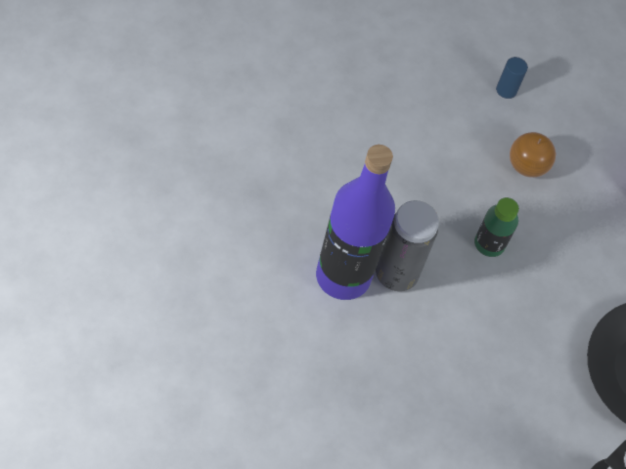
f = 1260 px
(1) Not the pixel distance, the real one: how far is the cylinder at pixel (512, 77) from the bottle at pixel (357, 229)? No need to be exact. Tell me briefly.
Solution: approx 0.5 m
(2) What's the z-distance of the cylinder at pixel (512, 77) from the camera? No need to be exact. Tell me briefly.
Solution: Maybe 1.8 m.
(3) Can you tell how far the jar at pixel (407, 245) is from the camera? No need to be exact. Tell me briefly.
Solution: 1.6 m, roughly.
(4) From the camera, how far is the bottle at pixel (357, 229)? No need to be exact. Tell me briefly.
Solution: Looks like 1.5 m.
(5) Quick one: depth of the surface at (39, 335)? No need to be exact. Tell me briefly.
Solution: Maybe 1.6 m.
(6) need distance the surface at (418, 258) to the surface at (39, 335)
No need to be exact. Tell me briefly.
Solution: Somewhere around 0.5 m.
